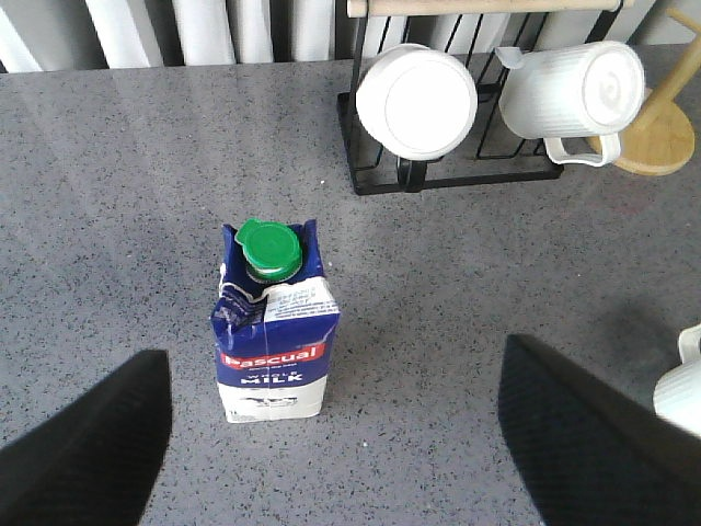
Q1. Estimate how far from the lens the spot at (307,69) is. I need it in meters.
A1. 0.637 meters

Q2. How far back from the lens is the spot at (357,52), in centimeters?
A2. 48.4 centimeters

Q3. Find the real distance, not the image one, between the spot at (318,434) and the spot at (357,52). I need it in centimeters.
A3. 33.1 centimeters

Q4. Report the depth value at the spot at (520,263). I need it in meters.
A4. 0.535 meters

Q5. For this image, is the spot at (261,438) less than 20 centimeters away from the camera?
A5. no

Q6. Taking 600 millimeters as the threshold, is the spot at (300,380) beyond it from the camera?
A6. no

